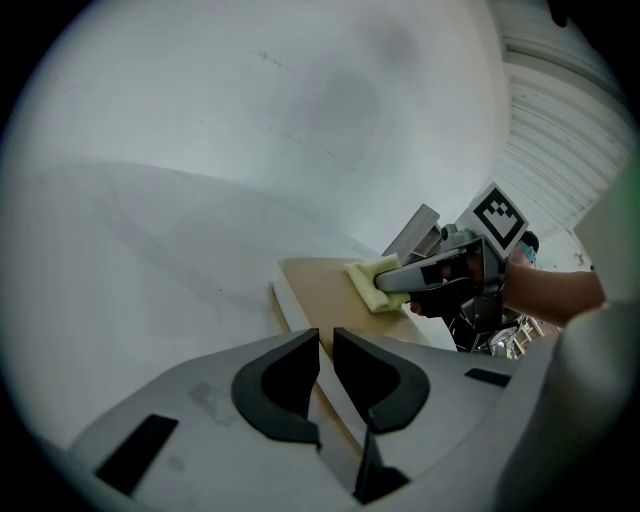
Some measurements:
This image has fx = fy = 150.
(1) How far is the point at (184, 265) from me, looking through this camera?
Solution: 13.0 cm.
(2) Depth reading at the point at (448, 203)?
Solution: 92.5 cm.
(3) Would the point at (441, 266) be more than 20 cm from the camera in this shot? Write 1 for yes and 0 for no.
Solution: 0
